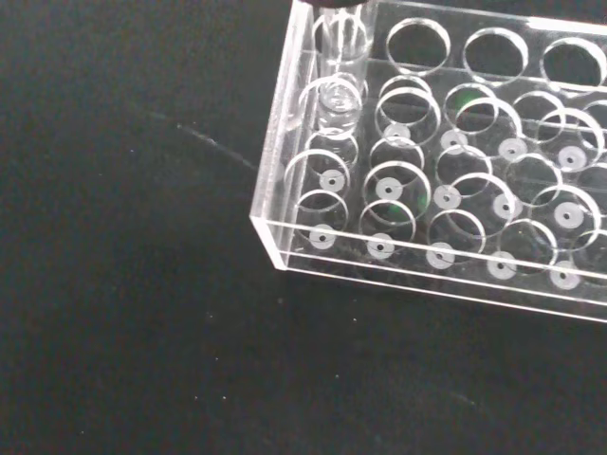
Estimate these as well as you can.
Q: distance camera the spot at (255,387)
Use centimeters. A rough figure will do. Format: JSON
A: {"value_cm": 23}
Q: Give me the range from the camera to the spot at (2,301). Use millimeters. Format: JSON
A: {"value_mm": 244}
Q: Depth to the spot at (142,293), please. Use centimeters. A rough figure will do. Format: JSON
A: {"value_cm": 24}
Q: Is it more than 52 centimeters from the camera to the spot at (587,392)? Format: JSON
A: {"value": false}
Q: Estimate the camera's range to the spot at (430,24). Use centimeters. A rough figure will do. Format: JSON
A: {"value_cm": 19}
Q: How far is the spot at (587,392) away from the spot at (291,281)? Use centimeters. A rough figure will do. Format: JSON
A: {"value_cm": 12}
